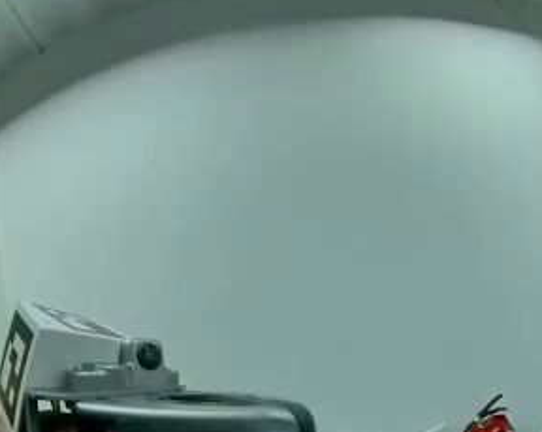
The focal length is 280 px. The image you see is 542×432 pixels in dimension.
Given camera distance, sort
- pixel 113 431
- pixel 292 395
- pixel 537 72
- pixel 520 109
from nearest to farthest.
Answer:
pixel 113 431 → pixel 292 395 → pixel 520 109 → pixel 537 72

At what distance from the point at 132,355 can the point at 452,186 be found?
3.763ft

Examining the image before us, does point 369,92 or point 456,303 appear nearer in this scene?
point 456,303

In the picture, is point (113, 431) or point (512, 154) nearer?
point (113, 431)

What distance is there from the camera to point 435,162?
1011 mm

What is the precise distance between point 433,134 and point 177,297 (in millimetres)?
1121

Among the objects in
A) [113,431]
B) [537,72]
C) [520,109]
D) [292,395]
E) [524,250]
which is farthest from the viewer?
[537,72]

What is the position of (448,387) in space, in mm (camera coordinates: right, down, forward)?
(594, 568, 708)

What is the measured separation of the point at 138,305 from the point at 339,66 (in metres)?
1.154

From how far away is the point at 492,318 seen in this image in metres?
0.787

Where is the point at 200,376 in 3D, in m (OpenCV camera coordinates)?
(-0.235, 0.463, 0.775)

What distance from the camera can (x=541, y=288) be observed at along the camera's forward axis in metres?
0.818

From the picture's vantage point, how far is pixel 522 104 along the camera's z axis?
1.161 metres

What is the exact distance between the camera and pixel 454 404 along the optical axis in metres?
0.683

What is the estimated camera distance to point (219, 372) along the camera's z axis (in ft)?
2.551

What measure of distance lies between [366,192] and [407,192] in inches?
6.27

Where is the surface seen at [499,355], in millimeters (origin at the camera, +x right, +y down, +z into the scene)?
(840, 482, 732)

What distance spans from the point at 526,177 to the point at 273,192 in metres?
1.129

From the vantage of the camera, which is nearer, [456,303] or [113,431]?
[113,431]

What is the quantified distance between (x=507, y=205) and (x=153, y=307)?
1.388 meters

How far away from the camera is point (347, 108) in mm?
1088

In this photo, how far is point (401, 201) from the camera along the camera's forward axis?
953 millimetres

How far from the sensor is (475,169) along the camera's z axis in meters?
1.005
